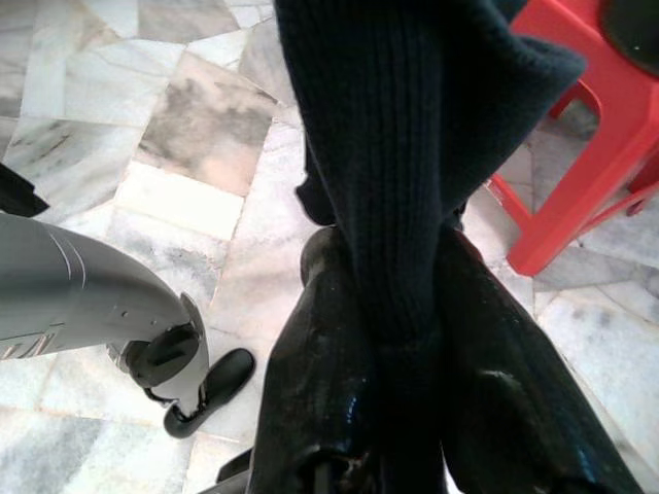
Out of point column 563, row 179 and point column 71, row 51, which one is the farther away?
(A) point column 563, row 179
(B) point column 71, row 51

(B) point column 71, row 51

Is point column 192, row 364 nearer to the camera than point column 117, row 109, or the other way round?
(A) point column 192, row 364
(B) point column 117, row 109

(A) point column 192, row 364

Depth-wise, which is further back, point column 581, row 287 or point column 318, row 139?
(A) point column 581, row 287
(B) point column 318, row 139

(A) point column 581, row 287

